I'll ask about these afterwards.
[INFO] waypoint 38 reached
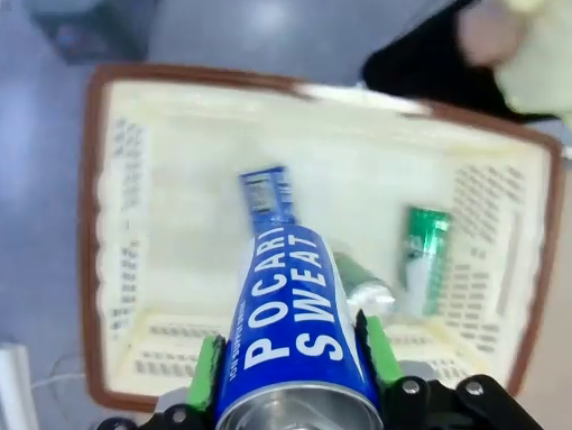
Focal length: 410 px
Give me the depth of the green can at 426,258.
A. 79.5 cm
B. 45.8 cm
B
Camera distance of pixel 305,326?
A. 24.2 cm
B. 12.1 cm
B
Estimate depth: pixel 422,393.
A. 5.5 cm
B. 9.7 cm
B
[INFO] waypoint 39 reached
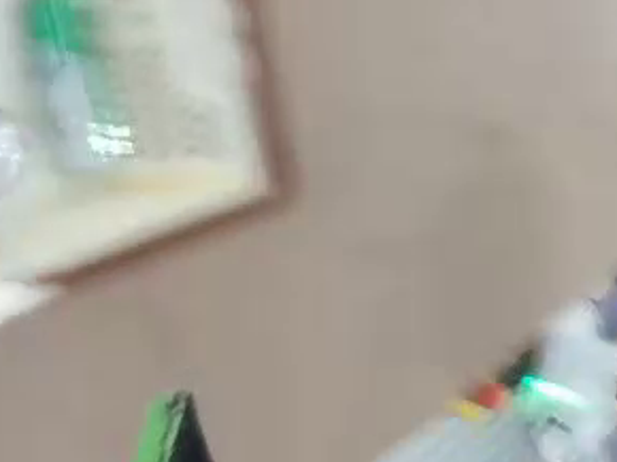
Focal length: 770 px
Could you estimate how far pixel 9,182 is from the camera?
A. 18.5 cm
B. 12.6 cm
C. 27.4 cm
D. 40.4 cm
D
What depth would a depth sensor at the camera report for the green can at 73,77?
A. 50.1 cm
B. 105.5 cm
A
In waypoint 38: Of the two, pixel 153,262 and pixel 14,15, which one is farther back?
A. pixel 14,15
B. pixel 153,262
A
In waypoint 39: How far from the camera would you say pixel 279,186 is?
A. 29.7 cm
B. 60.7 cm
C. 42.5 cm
C
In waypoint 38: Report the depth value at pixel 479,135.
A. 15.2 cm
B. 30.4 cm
B
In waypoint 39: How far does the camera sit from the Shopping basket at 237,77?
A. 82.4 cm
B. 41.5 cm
B
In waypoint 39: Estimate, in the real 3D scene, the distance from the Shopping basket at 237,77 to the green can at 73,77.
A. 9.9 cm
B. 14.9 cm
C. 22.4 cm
B
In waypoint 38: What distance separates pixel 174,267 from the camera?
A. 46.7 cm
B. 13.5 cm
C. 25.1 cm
A
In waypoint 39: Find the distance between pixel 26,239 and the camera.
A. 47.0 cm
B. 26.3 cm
A
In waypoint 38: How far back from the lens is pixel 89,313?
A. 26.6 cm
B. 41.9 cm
A
